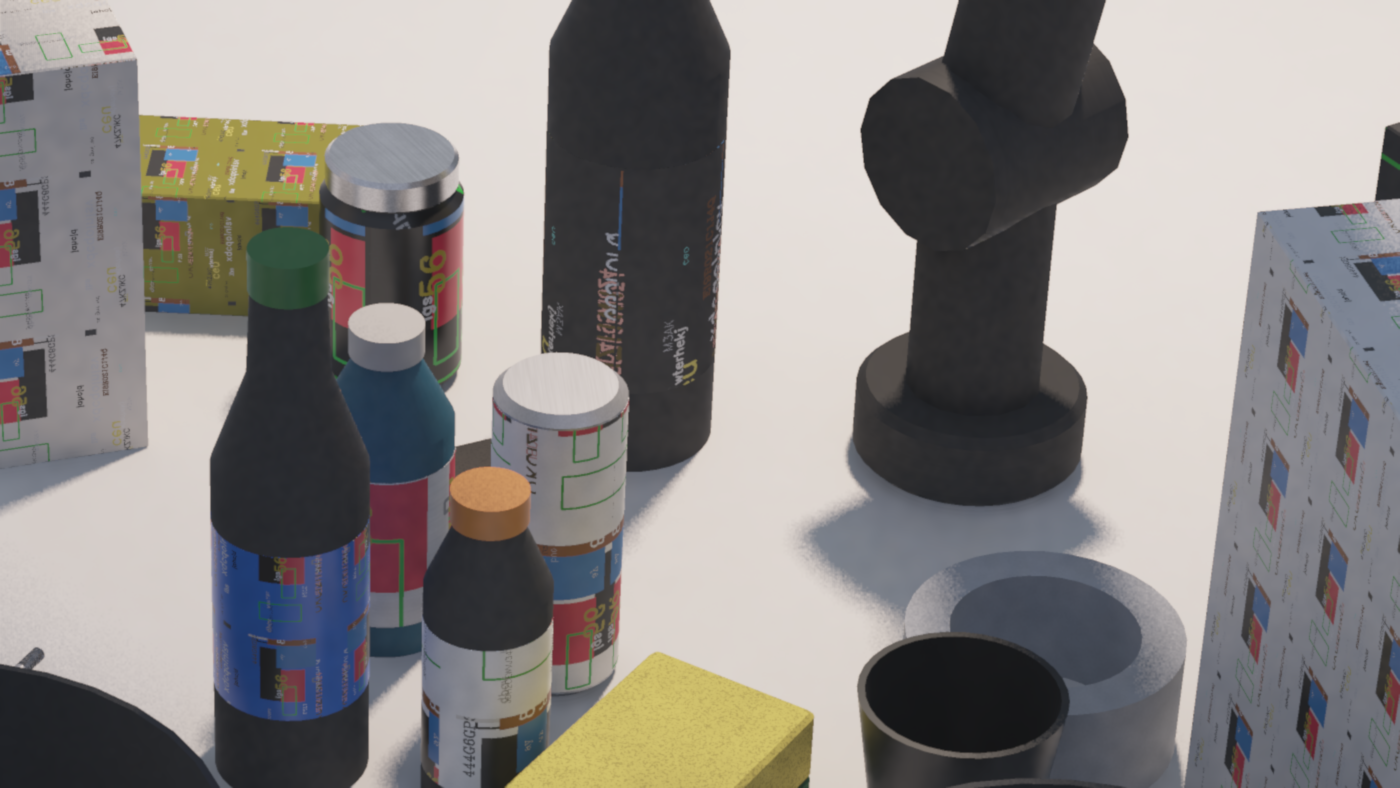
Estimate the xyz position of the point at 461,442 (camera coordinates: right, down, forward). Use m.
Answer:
(-0.104, 0.021, 1.928)

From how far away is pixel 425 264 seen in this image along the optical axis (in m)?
1.916

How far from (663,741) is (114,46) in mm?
379

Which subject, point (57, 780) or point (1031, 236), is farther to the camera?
point (1031, 236)

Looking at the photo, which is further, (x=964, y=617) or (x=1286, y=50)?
(x=1286, y=50)

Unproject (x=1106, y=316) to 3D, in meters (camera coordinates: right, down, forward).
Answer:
(0.187, -0.036, 2.041)

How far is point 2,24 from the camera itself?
1832mm

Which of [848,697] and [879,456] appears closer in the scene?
[848,697]

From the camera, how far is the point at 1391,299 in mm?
1475

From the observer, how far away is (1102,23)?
90.08 inches

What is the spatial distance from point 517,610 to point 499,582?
0.043 feet

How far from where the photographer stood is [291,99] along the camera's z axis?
7.160 feet

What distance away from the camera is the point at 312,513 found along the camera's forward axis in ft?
5.374

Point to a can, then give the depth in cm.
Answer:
(571, 498), 171.9 cm

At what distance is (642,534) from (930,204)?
0.610ft

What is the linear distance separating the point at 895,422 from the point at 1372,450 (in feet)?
1.564

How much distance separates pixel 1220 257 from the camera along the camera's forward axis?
209.1cm

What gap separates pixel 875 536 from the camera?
188.1 cm
